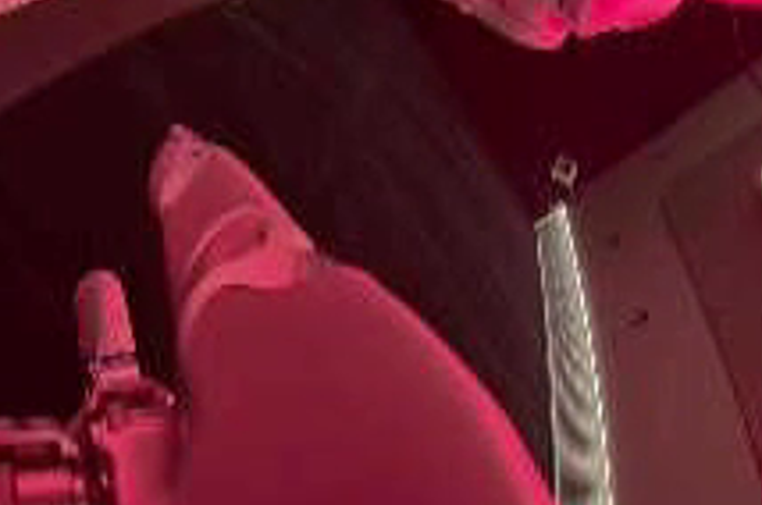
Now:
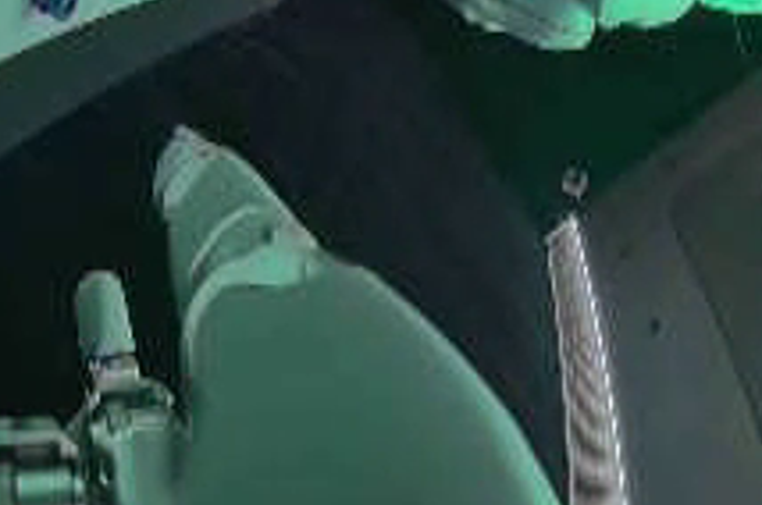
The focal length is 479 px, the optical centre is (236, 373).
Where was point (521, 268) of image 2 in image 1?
[511, 256]
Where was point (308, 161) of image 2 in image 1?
[297, 140]
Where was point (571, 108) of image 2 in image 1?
[564, 97]
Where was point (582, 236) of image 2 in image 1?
[571, 225]
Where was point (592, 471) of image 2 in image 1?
[579, 462]
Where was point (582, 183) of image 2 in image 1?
[572, 172]
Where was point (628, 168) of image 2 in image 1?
[619, 159]
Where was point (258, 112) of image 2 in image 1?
[247, 88]
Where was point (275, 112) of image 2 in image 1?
[265, 89]
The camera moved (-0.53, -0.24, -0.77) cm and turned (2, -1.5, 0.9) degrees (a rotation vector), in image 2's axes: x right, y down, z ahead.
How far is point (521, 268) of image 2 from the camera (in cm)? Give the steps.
Match in image 1: (511, 256)
Lens distortion: too large to triangulate
Estimated depth ≈ 196.9 cm
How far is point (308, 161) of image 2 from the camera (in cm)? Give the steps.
Match in image 1: (297, 140)
Lens distortion: too large to triangulate
Estimated depth ≈ 132.1 cm
